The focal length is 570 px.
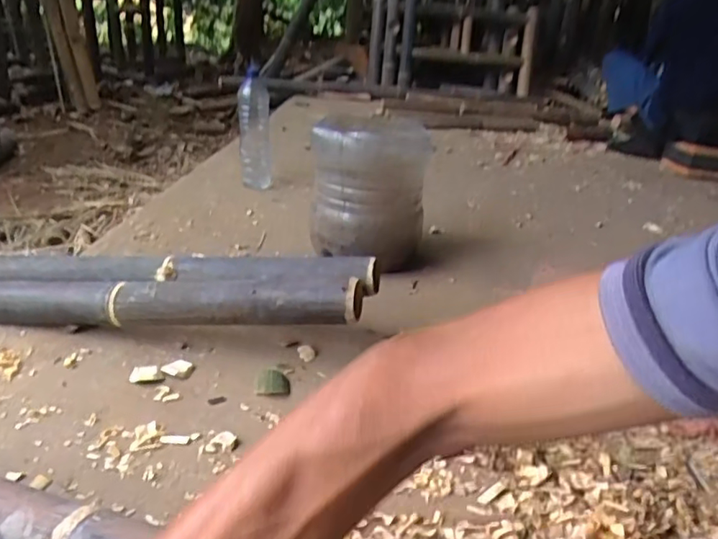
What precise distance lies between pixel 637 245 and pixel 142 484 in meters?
1.189

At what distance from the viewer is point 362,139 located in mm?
1026

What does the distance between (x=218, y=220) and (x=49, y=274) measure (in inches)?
18.22

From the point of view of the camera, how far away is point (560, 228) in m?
1.365

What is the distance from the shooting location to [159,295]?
2.767 ft

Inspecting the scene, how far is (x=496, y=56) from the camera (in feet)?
6.539

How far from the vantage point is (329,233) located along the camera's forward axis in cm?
110.1

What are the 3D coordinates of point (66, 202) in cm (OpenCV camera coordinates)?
(-100.4, -22.9, 195.7)

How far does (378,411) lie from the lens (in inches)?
9.89

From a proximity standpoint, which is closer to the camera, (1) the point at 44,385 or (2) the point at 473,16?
(1) the point at 44,385

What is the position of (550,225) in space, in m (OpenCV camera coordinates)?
(0.461, -0.105, 1.369)

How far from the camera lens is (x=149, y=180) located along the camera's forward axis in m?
2.281

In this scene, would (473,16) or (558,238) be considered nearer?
(558,238)

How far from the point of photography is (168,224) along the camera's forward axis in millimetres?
1324

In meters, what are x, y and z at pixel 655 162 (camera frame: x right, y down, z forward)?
(0.848, -0.306, 1.633)

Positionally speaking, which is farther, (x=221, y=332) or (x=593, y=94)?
(x=593, y=94)

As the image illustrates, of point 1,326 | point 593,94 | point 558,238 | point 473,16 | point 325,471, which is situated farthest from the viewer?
point 593,94

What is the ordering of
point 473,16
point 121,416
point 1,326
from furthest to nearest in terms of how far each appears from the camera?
point 473,16 > point 1,326 > point 121,416

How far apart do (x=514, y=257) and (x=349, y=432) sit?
1052mm

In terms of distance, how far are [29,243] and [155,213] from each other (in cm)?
53.8

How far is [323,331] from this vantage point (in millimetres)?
892

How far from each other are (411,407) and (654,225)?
52.14 inches

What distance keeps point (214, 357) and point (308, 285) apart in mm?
202
